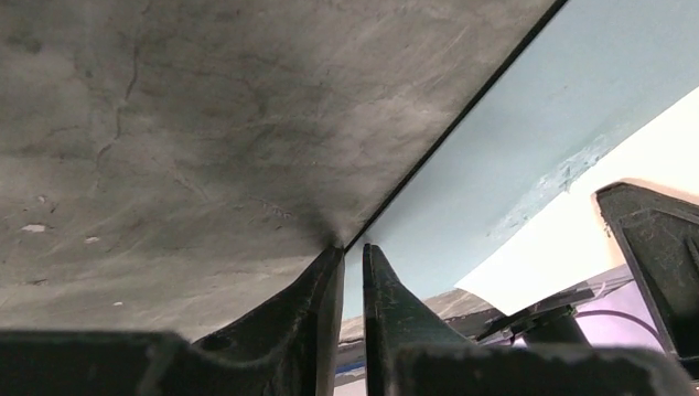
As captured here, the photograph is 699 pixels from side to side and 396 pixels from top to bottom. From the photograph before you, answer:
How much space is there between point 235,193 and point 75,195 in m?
0.030

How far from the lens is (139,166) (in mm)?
84

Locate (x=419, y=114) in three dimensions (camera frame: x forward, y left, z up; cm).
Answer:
(10.2, -1.5, 1.8)

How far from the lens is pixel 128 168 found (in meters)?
0.083

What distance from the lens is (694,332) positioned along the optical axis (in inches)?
7.61

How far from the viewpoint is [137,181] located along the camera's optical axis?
0.286 ft

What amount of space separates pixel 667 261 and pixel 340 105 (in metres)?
0.171

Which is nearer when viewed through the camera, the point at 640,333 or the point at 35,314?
the point at 35,314

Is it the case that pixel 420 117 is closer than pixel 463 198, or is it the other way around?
pixel 420 117

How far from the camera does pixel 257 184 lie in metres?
0.103

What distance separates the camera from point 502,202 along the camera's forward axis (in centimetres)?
16.5

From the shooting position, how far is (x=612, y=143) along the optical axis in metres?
0.156

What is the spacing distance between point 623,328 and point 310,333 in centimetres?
80.7

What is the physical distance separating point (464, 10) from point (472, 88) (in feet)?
0.079

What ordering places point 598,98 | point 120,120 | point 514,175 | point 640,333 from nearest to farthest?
1. point 120,120
2. point 598,98
3. point 514,175
4. point 640,333

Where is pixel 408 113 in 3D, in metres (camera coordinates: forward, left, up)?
(0.101, -0.013, 0.018)

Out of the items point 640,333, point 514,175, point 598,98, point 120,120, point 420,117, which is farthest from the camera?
point 640,333

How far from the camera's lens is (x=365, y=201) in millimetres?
129

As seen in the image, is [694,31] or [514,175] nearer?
[694,31]

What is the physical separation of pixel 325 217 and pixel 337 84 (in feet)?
0.167

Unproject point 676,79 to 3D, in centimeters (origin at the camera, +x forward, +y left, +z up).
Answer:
(13.1, -9.3, 3.4)

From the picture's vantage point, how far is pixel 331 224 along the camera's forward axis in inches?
5.26

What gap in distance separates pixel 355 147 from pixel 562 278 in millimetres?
218
